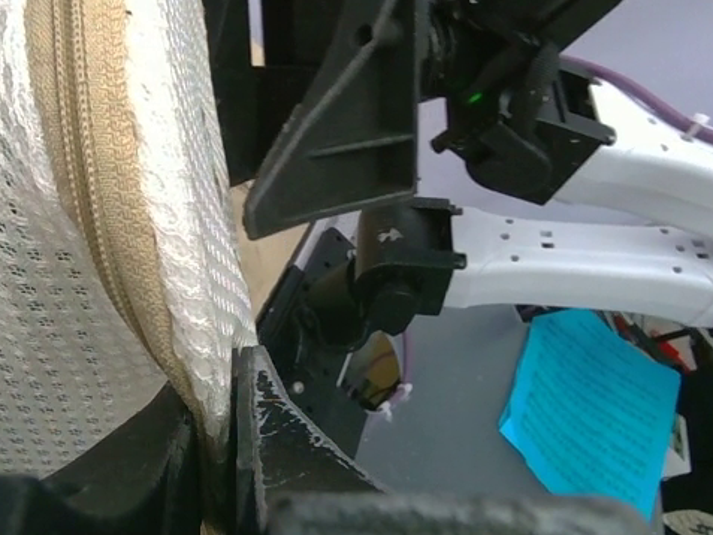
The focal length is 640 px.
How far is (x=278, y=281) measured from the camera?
1.837 feet

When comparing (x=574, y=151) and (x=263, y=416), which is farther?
(x=574, y=151)

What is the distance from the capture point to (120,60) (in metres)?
0.097

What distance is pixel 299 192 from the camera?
0.224 m

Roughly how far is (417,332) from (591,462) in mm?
266

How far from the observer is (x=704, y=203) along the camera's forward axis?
40.8 cm

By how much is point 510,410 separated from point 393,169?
0.519 meters

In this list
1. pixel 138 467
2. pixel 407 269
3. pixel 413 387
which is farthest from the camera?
pixel 413 387

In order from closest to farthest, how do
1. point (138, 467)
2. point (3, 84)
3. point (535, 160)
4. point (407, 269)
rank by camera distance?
point (138, 467) → point (3, 84) → point (535, 160) → point (407, 269)

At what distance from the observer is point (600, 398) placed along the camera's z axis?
2.716 ft

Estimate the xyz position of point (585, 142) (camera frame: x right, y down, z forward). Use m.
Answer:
(0.119, -0.066, 0.357)

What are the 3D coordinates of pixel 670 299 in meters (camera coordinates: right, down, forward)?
(0.213, 0.022, 0.476)

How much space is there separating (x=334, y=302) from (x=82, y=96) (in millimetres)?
428

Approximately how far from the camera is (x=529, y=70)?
0.331 m

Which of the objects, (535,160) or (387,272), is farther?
(387,272)

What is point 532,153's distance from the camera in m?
0.350

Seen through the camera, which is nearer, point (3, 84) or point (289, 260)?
point (3, 84)

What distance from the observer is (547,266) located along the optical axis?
46.8 centimetres

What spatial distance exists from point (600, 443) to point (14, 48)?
796 millimetres

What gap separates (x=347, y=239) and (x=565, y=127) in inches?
12.37

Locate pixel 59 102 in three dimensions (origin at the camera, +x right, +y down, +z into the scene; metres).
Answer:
(-0.049, -0.027, 0.098)

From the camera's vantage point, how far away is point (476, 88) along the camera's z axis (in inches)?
13.48
